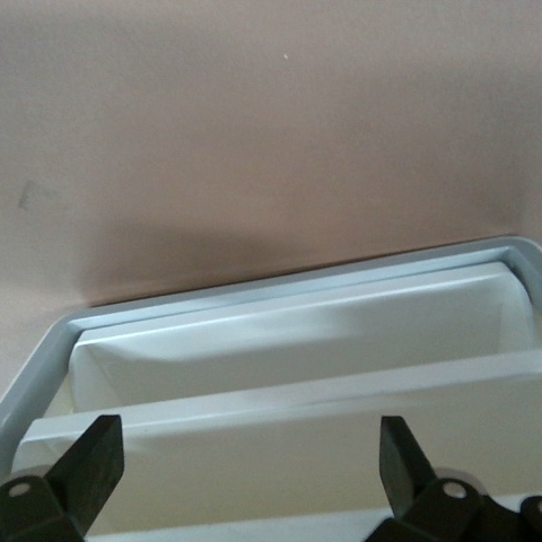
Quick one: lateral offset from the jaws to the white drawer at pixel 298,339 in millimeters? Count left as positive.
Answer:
-22
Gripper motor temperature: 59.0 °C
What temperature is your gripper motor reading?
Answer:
My gripper motor reads 59.0 °C.
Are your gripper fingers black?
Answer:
Yes, they are black.
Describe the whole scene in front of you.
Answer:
My two black gripper fingers reach in from the bottom corners, over white plastic parts that look like open drawers or bins set in a grey frame. Behind the frame is a plain pinkish-brown surface with soft shadows on it.
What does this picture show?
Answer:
It shows white plastic drawer-like compartments in a grey frame against a pinkish-brown surface, with two black gripper fingers in the foreground.
